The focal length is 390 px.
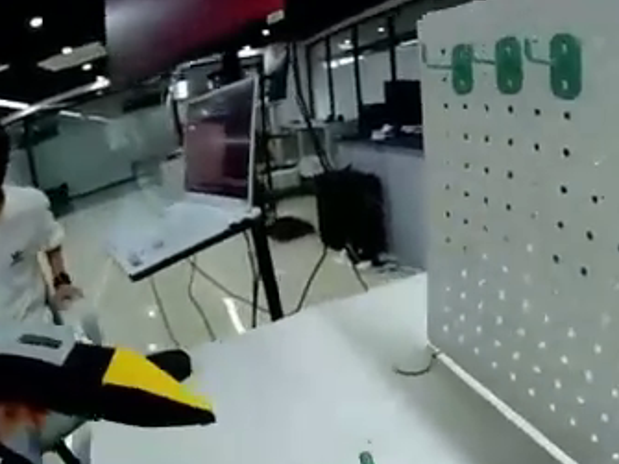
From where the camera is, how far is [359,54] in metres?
5.19

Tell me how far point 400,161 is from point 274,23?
1920mm

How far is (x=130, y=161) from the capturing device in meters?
5.95

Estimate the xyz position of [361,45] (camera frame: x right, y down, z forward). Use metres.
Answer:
(0.632, -2.707, 5.141)

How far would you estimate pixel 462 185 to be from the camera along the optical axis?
0.33m

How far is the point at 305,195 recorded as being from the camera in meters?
4.49

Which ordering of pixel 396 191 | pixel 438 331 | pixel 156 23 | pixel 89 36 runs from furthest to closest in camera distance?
1. pixel 89 36
2. pixel 396 191
3. pixel 156 23
4. pixel 438 331

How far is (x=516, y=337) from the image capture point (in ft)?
0.96

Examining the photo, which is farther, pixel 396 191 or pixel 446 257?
pixel 396 191

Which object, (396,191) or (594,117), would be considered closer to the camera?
(594,117)

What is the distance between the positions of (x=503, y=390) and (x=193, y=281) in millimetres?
2748

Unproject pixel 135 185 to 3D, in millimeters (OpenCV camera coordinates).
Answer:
(-2853, -831, 5951)

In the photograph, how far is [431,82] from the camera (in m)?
0.33

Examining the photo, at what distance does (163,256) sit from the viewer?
608 millimetres

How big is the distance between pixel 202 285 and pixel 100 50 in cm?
425.5

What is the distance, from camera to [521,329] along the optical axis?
287 mm

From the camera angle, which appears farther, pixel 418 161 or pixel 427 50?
pixel 418 161

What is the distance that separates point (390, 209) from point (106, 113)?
213.98 inches

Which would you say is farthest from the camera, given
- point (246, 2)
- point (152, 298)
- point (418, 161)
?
point (152, 298)

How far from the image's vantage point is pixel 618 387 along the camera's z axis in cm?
19.2

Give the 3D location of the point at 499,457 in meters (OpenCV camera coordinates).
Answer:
(0.164, 0.196, 0.271)

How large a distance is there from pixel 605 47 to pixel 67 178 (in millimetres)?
6977

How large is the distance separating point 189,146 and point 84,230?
16.760 feet
